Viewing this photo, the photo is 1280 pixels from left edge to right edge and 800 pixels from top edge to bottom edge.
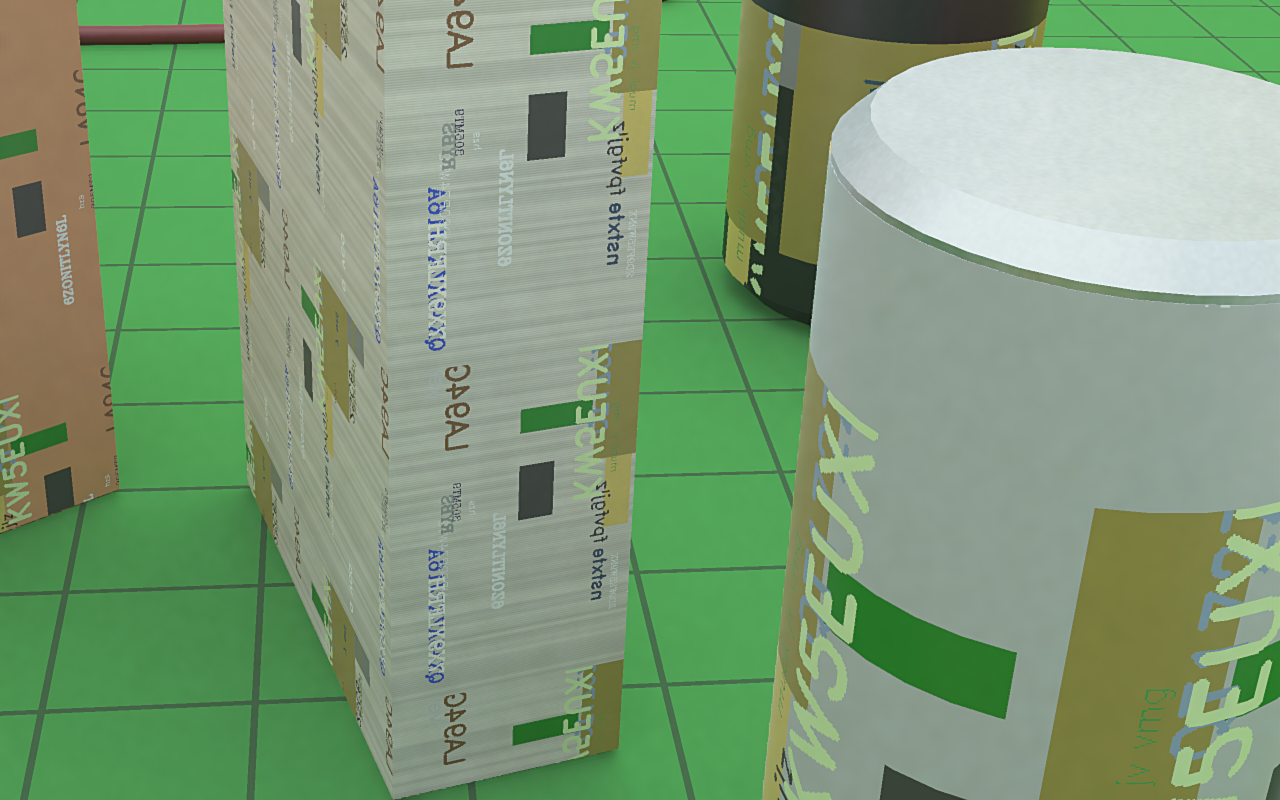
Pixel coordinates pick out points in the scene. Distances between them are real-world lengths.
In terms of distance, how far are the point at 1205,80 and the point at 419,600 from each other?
128mm

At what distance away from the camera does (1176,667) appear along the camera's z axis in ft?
0.705

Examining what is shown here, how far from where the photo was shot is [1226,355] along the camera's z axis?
0.643 ft

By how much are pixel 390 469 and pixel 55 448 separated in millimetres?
113

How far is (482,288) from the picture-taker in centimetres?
26.2

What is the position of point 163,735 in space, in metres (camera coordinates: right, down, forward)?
(-0.075, 0.053, 0.310)

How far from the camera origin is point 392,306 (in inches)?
10.17

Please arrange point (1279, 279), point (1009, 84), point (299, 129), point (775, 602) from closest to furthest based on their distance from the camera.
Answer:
point (1279, 279), point (1009, 84), point (299, 129), point (775, 602)

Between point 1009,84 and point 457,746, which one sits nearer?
point 1009,84

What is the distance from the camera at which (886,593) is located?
22.2 centimetres

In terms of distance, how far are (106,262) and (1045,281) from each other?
310 mm

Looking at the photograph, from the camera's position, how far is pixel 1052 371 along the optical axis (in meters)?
0.199

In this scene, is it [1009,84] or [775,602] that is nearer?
[1009,84]

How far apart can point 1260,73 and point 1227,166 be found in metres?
0.435

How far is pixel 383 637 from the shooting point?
11.34 inches

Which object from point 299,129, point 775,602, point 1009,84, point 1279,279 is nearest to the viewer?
point 1279,279

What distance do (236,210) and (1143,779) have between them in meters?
0.193

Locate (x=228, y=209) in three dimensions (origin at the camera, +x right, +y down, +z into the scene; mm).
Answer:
(-102, -47, 488)

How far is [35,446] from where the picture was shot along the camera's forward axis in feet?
1.160

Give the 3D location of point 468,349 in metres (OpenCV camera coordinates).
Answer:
(-0.023, -0.007, 0.266)

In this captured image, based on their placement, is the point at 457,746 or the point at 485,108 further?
the point at 457,746

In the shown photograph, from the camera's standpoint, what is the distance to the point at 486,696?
29.6cm

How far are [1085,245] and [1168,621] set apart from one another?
44 mm
